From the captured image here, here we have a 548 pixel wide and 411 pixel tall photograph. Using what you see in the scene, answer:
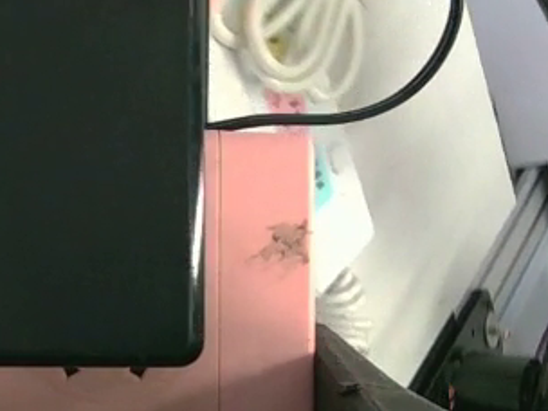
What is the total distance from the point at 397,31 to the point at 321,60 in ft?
0.722

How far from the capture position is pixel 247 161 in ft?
0.424

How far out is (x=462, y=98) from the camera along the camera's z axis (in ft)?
2.271

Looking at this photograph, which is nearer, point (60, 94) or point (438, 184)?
point (60, 94)

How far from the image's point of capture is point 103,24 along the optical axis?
0.285ft

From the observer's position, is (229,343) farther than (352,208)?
No

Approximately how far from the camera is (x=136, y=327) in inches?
3.29

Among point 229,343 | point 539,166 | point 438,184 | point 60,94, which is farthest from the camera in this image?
point 539,166

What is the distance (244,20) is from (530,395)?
348mm

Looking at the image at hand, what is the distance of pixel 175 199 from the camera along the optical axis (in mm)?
86

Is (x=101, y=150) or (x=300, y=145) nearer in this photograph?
(x=101, y=150)

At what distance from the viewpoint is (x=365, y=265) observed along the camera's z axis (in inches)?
21.30

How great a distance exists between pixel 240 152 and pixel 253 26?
0.849ft

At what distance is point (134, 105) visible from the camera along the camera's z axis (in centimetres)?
8.6

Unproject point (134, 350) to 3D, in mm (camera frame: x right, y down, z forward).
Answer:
(-15, 16, 84)

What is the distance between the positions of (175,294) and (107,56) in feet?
0.090

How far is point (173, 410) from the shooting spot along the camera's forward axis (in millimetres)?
118

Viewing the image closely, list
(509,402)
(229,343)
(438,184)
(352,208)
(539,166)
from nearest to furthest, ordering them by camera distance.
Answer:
1. (229,343)
2. (352,208)
3. (509,402)
4. (438,184)
5. (539,166)

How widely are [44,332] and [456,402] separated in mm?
555

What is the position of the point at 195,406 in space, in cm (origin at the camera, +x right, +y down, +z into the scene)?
(-1.2, 3.1, 11.9)

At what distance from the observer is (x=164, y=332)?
0.085m

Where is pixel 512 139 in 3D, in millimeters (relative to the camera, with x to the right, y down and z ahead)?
(239, -66, 838)

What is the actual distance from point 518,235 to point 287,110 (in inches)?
17.08
